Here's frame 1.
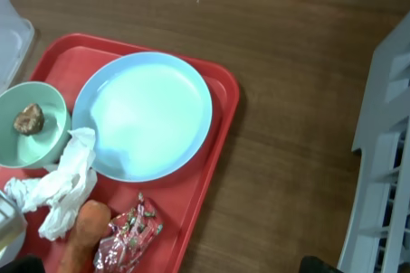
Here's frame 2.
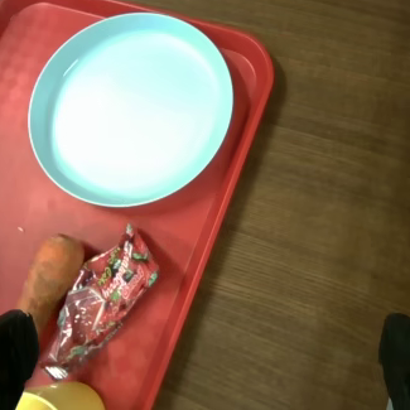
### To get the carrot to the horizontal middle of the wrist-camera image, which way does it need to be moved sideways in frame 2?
Right

